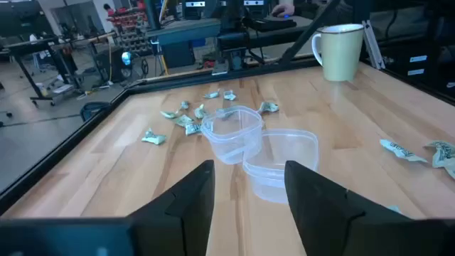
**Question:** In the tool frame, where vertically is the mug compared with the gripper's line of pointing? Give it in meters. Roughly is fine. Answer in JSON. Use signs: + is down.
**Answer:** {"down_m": -0.07}

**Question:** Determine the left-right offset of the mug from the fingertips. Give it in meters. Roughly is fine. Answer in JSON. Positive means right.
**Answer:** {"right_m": 0.20}

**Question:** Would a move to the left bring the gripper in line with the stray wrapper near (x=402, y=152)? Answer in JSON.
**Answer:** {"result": false}

